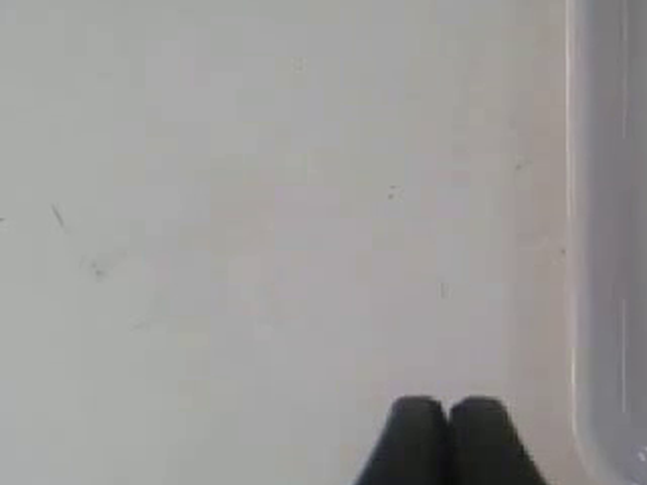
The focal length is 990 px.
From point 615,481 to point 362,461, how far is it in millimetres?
70

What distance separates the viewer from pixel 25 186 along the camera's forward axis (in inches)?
10.54

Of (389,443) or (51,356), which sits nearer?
(389,443)

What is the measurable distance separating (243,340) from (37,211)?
63 mm

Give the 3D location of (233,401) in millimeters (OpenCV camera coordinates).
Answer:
(-24, 42, 271)

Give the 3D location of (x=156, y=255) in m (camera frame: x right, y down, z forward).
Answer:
(-0.043, 0.003, 0.269)

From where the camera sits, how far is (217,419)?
0.272 metres

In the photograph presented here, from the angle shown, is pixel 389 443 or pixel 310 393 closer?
pixel 389 443

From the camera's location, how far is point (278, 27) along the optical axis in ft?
0.866

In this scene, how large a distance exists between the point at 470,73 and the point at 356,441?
10.4 cm

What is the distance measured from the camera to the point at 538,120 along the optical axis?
26.5 centimetres

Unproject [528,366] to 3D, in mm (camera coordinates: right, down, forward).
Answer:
(56, 34, 270)

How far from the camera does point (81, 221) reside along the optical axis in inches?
10.55

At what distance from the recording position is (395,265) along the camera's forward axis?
268 mm

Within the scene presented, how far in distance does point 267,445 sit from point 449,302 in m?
0.062

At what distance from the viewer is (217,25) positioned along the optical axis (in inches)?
10.40

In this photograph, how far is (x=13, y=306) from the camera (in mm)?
270

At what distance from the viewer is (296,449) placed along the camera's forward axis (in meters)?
0.272

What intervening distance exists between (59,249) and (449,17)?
0.119 metres

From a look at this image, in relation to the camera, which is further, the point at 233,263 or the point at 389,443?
the point at 233,263

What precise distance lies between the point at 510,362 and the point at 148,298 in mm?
98
